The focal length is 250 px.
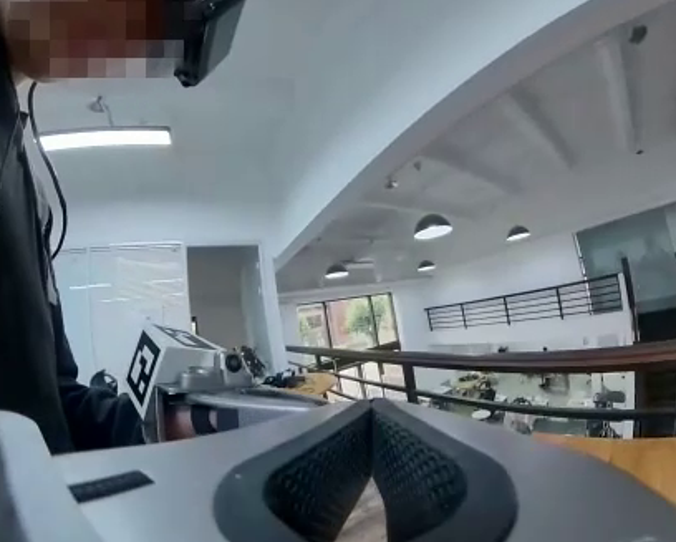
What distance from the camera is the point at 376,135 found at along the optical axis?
128.9 centimetres

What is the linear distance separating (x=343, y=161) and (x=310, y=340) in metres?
5.359

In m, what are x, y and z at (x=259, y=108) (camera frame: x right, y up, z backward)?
(-0.841, 1.664, -2.363)

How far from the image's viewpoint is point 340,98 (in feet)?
5.411

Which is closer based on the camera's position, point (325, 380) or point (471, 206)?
point (325, 380)

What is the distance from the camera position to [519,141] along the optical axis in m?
3.034

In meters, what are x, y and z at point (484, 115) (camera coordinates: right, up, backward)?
(1.825, 2.065, -2.662)

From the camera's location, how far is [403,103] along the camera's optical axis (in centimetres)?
109.5

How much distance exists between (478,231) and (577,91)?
376.3 cm

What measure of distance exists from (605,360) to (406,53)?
1559mm

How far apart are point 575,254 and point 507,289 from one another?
5.475ft

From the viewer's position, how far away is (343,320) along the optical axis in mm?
6781

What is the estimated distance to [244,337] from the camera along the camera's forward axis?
510.0 cm

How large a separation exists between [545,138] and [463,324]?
4.679 m

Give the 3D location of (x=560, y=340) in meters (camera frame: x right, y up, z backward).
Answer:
(4.450, -1.372, -3.797)

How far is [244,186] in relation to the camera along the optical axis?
2.961m

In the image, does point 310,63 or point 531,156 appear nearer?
point 310,63

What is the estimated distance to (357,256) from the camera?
5943 millimetres

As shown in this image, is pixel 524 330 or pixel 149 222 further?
pixel 524 330

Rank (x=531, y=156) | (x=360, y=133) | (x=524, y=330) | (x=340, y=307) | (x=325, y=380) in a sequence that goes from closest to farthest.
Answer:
(x=360, y=133) < (x=325, y=380) < (x=531, y=156) < (x=524, y=330) < (x=340, y=307)

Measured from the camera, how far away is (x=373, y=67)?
4.279ft

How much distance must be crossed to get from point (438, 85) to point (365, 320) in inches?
257.67

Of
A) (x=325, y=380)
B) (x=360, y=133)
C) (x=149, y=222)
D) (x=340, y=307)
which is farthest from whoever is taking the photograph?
(x=340, y=307)
